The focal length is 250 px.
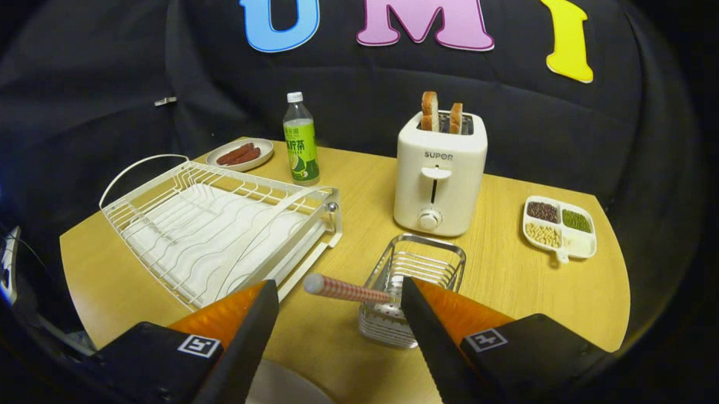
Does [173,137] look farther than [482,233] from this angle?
Yes

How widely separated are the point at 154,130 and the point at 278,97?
0.59m

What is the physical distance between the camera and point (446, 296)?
0.12 m

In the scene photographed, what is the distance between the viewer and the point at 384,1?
0.42 m

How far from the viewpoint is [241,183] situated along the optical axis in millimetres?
497

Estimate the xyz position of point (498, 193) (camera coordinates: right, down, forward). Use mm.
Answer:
(286, -14, 462)

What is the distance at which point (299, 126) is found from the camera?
1.411 ft

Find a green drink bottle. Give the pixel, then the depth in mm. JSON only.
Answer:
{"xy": [301, 141], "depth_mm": 447}

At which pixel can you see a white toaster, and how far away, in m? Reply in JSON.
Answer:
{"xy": [437, 176], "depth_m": 0.293}

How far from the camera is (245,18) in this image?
53.5 cm

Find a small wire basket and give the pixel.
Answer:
(416,269)

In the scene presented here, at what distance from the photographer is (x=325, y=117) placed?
0.69 metres

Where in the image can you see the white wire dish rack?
(211,226)

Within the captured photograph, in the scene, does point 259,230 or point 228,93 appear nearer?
point 259,230

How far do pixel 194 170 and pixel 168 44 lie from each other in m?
0.77

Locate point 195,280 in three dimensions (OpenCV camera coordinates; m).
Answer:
(-0.215, 0.127, 0.271)

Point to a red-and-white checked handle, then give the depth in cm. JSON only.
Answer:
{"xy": [346, 289], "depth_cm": 15.0}

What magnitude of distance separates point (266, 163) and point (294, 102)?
24.9cm

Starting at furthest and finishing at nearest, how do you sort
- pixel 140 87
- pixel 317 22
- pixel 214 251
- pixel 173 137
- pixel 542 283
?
pixel 173 137 > pixel 140 87 > pixel 317 22 > pixel 214 251 > pixel 542 283

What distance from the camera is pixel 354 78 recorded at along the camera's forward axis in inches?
23.27

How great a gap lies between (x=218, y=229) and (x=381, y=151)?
497mm

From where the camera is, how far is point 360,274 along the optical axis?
1.037 feet
